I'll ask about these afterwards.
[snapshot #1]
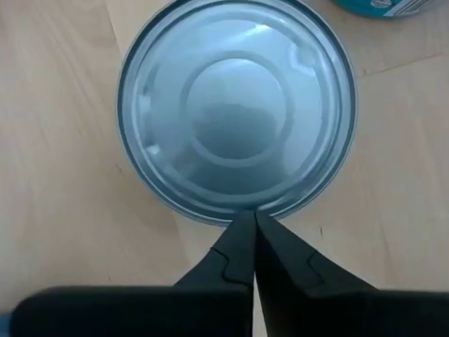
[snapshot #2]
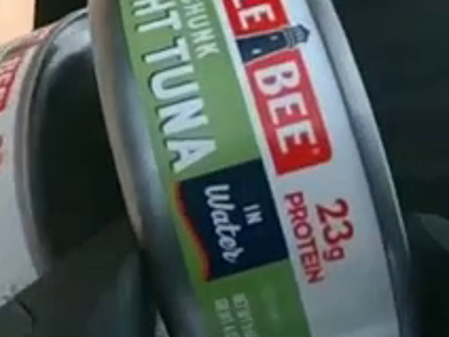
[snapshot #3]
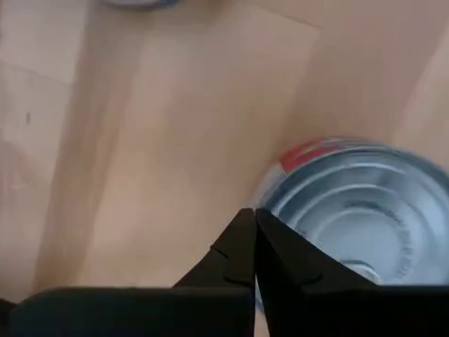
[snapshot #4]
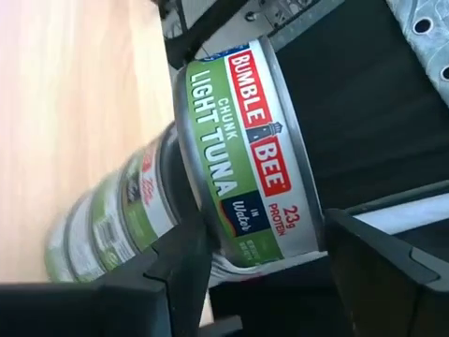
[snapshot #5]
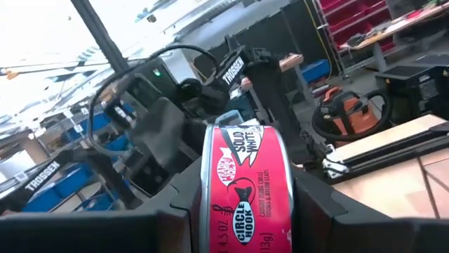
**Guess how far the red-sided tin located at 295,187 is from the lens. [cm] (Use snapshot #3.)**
11.1

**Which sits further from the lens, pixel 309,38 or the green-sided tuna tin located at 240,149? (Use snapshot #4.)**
pixel 309,38

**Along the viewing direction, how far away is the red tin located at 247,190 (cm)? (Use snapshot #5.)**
8.0

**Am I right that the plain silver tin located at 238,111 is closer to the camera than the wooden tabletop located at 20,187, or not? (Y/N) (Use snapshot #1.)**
Y

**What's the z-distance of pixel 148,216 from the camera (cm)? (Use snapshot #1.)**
14.8

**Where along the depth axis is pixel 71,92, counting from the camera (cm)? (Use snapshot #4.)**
26.3

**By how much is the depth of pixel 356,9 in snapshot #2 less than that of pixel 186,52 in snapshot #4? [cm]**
107.5

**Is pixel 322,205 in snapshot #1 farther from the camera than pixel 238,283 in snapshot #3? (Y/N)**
Y

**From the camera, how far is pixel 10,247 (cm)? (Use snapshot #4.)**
18.7

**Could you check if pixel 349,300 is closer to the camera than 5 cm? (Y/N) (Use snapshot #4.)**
N

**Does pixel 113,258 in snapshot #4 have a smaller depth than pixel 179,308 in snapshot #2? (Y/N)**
N

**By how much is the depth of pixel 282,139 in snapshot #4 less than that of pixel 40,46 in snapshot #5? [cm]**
327.5

